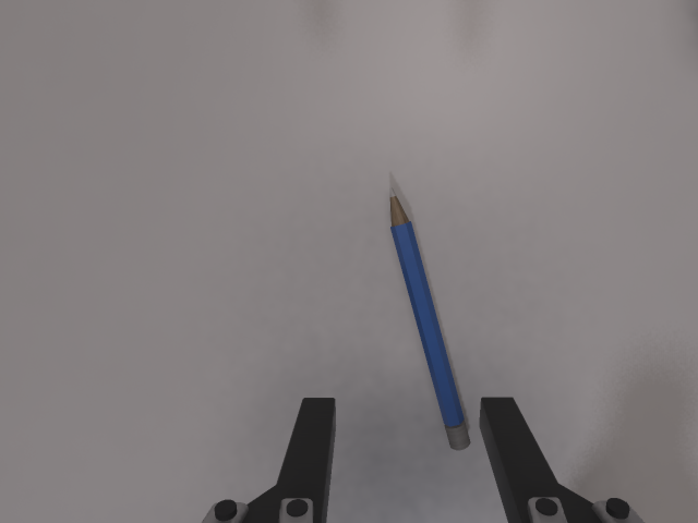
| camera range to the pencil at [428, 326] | 244 mm |
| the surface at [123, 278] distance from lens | 269 mm |
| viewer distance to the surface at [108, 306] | 272 mm |
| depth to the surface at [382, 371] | 259 mm |
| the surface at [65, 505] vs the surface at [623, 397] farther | the surface at [65, 505] |
